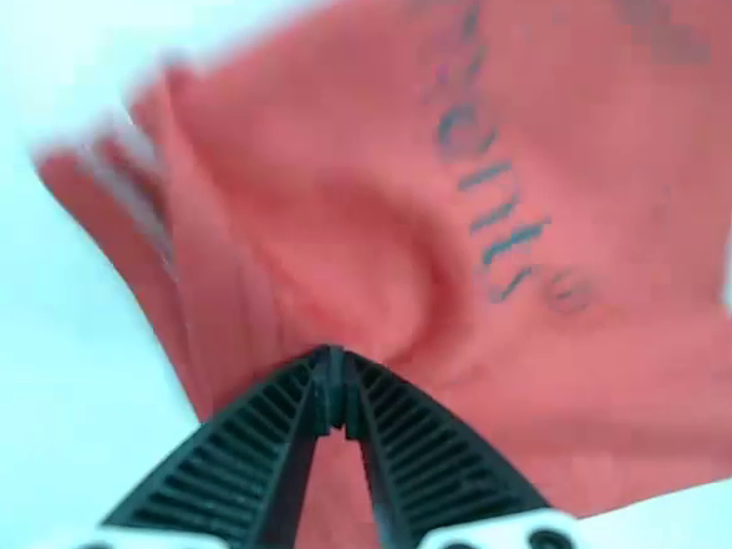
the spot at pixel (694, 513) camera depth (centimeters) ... 17.4
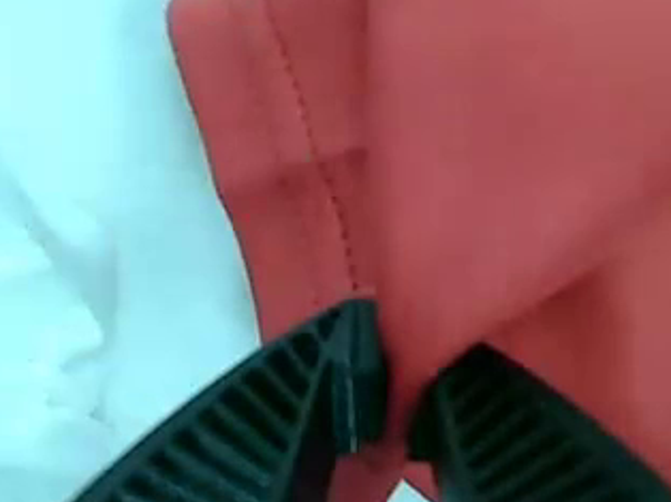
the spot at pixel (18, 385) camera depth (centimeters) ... 18.8
